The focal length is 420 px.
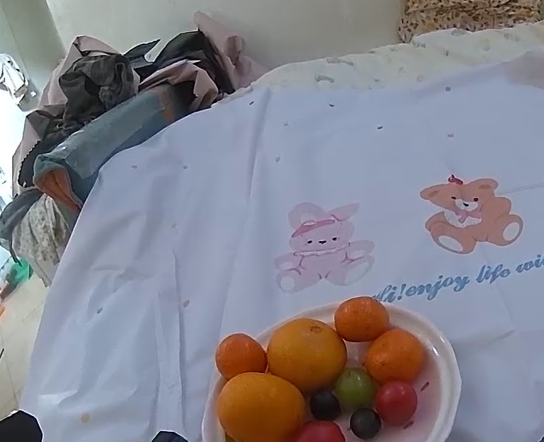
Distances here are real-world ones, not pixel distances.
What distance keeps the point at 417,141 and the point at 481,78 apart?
12.51 inches

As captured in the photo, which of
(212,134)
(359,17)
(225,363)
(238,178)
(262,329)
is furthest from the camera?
(359,17)

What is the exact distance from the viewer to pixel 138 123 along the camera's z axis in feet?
2.734

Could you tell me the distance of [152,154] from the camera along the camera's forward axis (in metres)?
0.740

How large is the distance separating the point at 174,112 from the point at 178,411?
83.3cm

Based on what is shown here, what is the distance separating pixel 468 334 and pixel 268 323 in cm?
19.1

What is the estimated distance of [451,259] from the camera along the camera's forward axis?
1.229 ft

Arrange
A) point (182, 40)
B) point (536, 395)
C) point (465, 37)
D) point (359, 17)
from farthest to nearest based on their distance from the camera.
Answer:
point (359, 17)
point (182, 40)
point (465, 37)
point (536, 395)

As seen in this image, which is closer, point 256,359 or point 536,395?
point 536,395

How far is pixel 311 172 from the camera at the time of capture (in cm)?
62.0

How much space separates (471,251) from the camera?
374mm

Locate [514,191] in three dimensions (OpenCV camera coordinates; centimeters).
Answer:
(27.1, -4.5, 42.6)

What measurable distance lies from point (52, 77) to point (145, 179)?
0.738 m

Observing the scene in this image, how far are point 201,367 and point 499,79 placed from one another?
77.3 centimetres

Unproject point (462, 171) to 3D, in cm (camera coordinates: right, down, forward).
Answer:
(23.6, -7.1, 49.6)

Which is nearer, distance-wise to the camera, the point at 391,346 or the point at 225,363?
the point at 391,346

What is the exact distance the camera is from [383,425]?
265 mm

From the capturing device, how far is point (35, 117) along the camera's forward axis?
89.6 cm

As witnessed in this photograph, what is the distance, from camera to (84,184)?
61.7 centimetres

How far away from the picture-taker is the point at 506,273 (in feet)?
1.091

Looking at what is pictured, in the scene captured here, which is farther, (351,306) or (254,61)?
(254,61)

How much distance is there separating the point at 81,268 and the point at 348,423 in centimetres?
43.7

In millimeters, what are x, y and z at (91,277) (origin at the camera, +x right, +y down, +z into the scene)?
(-254, 65, 550)
